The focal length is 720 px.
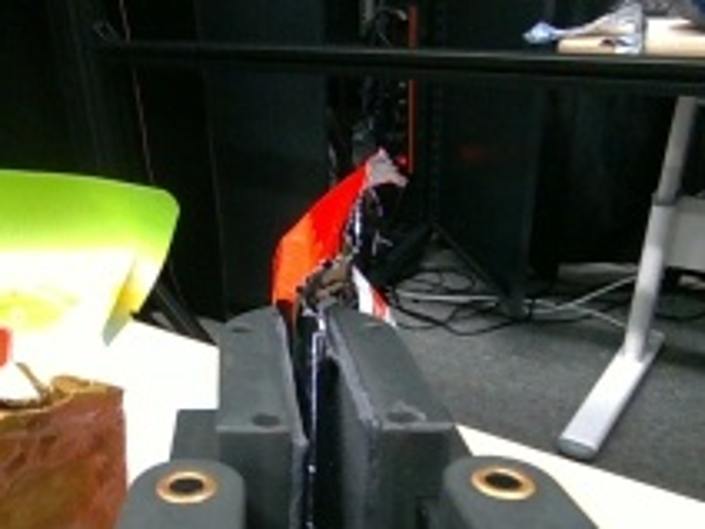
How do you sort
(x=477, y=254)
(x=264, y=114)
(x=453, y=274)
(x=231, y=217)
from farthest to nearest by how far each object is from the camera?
(x=453, y=274)
(x=477, y=254)
(x=231, y=217)
(x=264, y=114)

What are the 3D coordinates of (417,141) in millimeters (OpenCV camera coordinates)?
(161, -321, 1985)

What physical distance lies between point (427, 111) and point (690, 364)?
85.7 cm

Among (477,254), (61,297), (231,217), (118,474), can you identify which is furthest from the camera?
(477,254)

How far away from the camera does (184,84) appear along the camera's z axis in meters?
1.50

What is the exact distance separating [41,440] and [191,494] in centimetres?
9.1

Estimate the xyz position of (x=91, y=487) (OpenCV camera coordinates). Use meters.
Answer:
(-0.061, 0.052, 0.160)

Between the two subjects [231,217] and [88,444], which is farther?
[231,217]

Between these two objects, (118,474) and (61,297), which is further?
(61,297)

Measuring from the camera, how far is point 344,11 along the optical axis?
1739 millimetres

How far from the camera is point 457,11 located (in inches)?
67.87

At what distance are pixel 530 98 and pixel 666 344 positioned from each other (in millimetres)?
665

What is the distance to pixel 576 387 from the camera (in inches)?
61.96

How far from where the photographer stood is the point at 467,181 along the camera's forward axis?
72.75 inches

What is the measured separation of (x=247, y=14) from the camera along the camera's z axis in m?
1.46

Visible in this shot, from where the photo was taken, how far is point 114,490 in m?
0.17

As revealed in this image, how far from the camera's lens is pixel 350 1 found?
1751 mm

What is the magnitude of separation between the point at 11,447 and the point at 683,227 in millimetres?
1562

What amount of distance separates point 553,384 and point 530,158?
47.3cm

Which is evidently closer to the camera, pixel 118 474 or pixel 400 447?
pixel 400 447

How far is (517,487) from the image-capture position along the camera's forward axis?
7.2cm

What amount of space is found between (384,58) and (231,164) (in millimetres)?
640

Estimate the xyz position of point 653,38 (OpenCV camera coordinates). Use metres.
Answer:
(0.412, -0.312, 1.108)
